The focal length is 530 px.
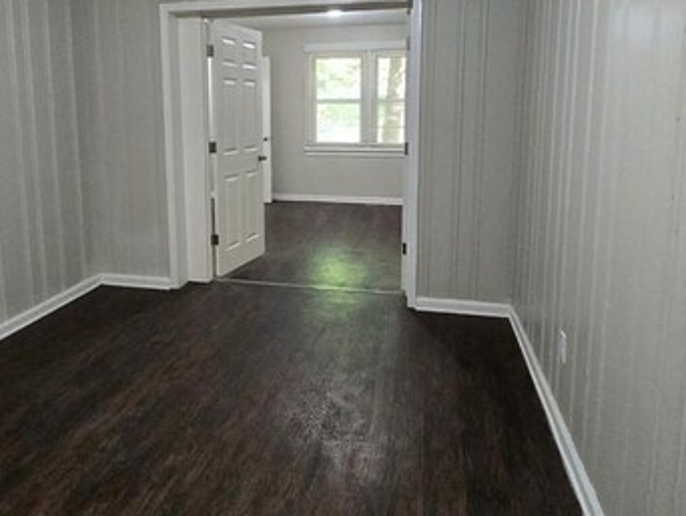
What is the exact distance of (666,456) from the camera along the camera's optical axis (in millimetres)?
1375

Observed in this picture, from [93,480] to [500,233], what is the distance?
2.53 m

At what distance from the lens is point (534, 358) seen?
2817 millimetres

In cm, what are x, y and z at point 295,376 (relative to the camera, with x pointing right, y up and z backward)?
(-25, -56, -275)

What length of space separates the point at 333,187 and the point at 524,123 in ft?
14.4

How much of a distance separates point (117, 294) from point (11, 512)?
2.09 meters

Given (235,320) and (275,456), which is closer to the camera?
(275,456)

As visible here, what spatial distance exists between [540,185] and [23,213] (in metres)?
2.97

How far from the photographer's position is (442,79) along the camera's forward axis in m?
3.21

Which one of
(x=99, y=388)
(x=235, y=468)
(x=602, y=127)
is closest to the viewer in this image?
(x=602, y=127)

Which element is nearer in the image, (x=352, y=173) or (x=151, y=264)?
(x=151, y=264)

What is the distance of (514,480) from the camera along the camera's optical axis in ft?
6.86

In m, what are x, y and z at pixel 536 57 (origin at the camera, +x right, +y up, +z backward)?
(1.02, 1.08, -2.79)

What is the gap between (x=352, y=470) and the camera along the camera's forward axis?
2103 millimetres

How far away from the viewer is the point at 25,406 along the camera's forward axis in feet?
7.93

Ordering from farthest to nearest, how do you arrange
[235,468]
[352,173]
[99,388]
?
[352,173], [99,388], [235,468]

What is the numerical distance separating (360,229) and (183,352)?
3164 mm

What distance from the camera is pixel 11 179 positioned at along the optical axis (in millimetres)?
2988

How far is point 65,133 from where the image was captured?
3399mm

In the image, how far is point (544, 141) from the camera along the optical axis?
2.58 metres

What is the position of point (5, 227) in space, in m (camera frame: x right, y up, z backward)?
(-2.00, 0.19, -3.00)

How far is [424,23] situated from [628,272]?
216cm
